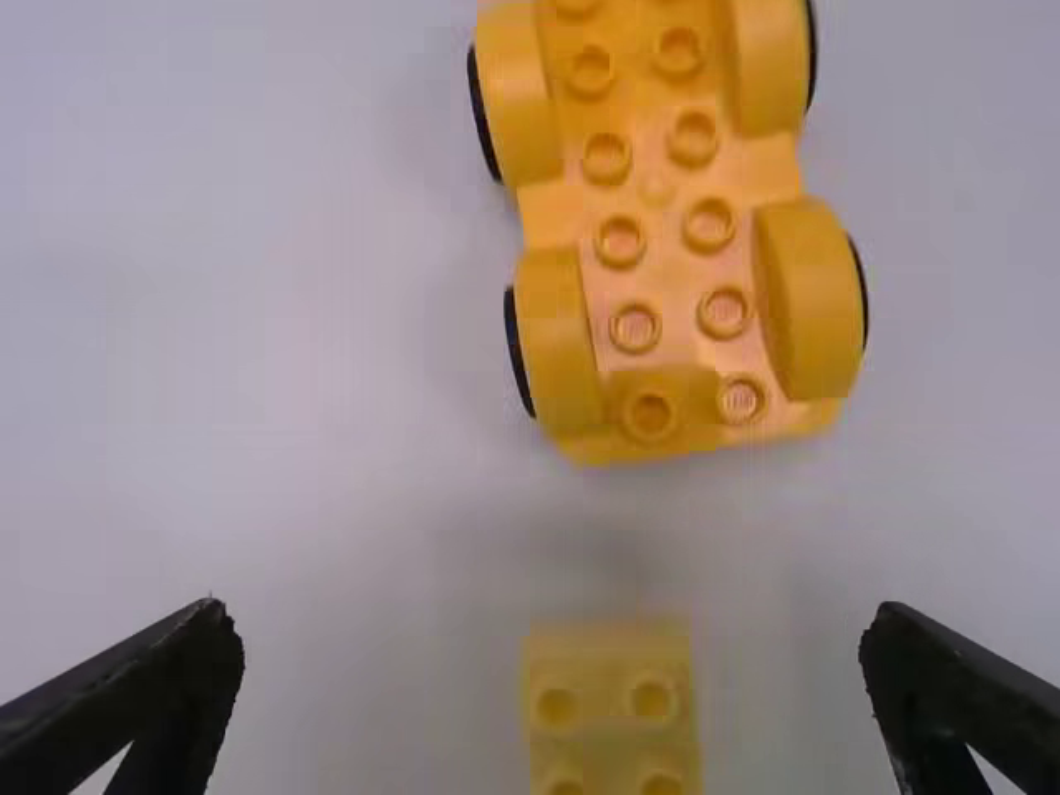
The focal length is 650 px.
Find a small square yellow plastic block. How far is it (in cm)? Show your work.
Pixel: (608, 704)
Edge pixels: (524, 713), (694, 708)
Size in the image = sqrt((694 - 524)^2 + (713 - 708)^2) = 170 px
Physical size: about 3.0 cm
Distance = focal length * physical size / size in the image = 650 * 3.0 / 170 = 11.5 cm
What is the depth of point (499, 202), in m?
0.142
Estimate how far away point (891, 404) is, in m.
0.130
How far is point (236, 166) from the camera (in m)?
0.151
